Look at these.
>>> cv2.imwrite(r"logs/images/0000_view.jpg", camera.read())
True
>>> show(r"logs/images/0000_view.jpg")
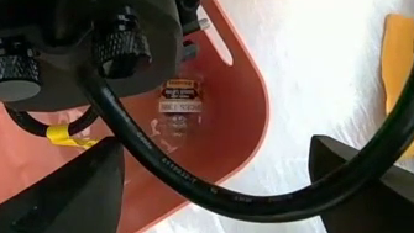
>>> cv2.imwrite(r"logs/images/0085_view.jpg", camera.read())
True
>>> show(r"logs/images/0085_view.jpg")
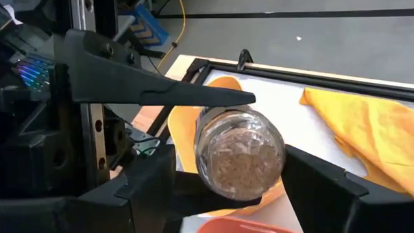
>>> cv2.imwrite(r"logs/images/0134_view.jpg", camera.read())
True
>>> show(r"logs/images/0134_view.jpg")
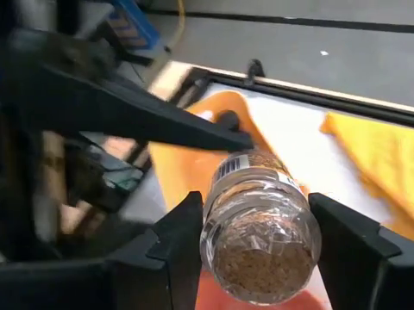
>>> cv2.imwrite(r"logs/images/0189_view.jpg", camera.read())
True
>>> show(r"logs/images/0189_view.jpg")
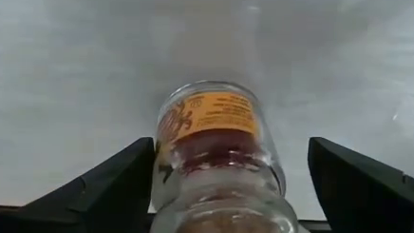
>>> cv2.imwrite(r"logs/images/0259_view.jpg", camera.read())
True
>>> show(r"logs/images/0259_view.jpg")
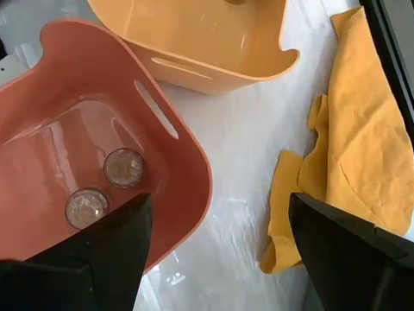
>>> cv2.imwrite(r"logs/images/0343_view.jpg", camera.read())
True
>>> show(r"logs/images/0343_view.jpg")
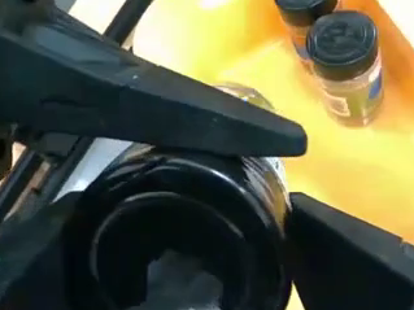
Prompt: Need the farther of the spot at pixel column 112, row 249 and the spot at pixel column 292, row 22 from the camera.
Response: The spot at pixel column 292, row 22

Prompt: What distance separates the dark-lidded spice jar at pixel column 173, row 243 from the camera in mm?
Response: 83 millimeters

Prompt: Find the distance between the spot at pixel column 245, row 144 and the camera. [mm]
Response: 81 millimeters

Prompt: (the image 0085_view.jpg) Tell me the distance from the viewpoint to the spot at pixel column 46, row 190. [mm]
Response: 92 millimeters

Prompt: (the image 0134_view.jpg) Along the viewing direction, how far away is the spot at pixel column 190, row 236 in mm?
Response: 77 millimeters

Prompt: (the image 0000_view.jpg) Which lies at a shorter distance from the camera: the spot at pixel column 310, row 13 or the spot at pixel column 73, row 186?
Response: The spot at pixel column 73, row 186

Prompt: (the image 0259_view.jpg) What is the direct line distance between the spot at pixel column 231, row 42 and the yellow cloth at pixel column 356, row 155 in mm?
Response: 206 millimeters

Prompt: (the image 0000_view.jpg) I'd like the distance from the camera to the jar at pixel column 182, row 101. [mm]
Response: 358 millimeters

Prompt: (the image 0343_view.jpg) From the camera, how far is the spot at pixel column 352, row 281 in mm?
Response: 79 millimeters

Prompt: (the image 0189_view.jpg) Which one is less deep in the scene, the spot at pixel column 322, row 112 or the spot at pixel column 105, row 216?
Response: The spot at pixel column 105, row 216

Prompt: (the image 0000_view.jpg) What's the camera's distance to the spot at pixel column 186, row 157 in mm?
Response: 358 millimeters

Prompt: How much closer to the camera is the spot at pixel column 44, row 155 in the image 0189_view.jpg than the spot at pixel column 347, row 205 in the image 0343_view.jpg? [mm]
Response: 226 millimeters

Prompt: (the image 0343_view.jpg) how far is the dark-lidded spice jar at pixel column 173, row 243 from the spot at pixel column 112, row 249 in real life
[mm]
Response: 12 millimeters

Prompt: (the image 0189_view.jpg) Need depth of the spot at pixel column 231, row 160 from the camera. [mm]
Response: 87 millimeters

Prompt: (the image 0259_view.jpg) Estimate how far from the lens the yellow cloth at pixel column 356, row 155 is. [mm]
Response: 341 millimeters

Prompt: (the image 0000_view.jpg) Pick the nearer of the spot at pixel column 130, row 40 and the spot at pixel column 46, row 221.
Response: The spot at pixel column 46, row 221

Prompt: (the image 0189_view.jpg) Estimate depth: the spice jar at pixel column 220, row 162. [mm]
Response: 87 millimeters

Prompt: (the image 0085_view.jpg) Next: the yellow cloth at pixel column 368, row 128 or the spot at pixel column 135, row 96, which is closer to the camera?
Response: The spot at pixel column 135, row 96

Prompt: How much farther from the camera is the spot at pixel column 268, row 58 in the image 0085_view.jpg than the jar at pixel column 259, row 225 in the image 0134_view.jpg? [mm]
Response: 1722 millimeters

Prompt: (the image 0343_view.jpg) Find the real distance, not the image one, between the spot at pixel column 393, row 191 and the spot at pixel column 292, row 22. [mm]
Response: 152 millimeters

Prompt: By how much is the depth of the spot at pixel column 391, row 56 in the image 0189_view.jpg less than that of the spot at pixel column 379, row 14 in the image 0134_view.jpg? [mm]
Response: 1608 millimeters

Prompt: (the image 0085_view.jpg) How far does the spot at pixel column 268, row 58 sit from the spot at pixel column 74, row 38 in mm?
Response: 1854 millimeters

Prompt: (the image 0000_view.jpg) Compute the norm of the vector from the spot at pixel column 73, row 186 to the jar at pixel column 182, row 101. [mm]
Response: 285 millimeters

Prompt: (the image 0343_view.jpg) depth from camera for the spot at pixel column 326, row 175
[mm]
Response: 371 millimeters

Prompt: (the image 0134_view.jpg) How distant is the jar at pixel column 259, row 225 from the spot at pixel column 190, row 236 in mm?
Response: 19 millimeters

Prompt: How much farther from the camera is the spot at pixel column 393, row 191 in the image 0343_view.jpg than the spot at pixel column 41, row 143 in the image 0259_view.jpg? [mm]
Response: 56 millimeters

